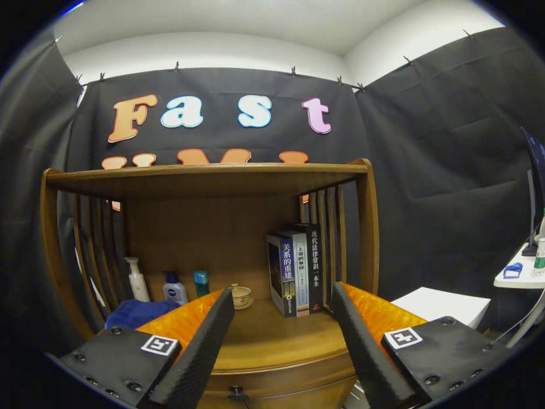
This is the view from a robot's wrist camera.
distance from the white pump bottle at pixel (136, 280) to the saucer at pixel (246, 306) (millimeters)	318
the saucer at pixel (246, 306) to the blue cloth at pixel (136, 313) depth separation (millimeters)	185
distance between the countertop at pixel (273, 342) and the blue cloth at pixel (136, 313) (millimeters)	311
